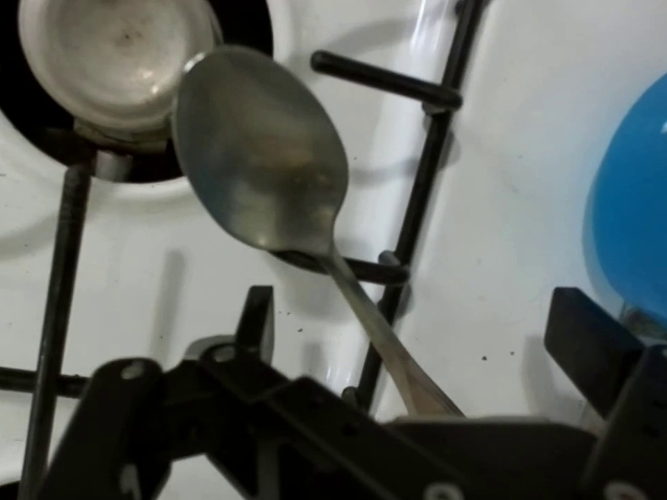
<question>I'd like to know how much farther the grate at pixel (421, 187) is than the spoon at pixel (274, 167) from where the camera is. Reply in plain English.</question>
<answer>The grate at pixel (421, 187) sits deeper in the scene than the spoon at pixel (274, 167), by 6.2 centimetres.</answer>
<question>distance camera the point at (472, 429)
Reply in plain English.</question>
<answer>The z-distance from the camera to the point at (472, 429) is 9.5 centimetres.</answer>
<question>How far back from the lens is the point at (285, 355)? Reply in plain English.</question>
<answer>The point at (285, 355) sits 22.1 centimetres from the camera.</answer>
